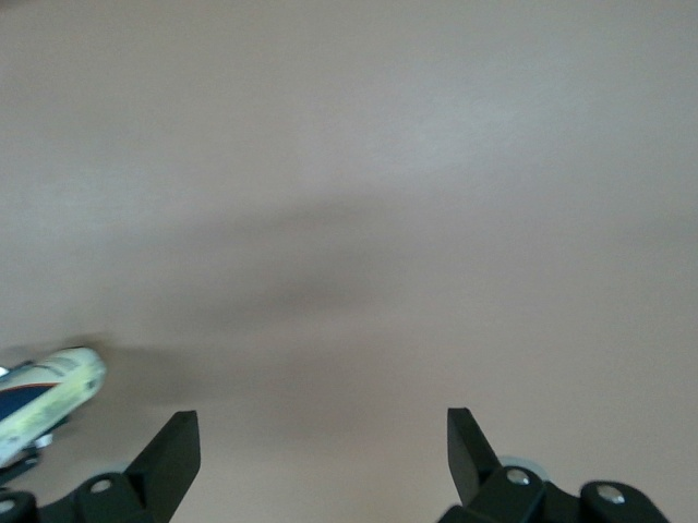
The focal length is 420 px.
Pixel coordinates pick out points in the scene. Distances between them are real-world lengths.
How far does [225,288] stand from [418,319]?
256mm

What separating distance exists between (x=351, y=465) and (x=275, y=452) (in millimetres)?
111

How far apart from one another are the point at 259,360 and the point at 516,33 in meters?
0.51

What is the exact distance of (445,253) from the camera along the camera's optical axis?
1.728 ft

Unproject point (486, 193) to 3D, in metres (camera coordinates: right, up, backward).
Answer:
(0.163, 0.084, -0.508)

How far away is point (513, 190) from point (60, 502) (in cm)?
50.3

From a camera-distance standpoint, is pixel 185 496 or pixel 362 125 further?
pixel 185 496

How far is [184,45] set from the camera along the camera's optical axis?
493mm

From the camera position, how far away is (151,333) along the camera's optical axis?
0.58 meters

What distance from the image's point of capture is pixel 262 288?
552 millimetres

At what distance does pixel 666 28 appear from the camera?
45.8 cm

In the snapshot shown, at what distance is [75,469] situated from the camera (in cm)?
63.2

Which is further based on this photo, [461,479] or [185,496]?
[185,496]

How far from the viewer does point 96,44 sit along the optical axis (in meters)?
0.50

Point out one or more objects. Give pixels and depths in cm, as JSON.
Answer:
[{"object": "can", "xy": [49, 398], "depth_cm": 48.6}]

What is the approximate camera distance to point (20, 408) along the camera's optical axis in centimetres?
45.2

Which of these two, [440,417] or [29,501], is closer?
[29,501]

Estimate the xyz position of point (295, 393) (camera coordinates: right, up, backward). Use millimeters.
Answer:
(-78, -181, -582)
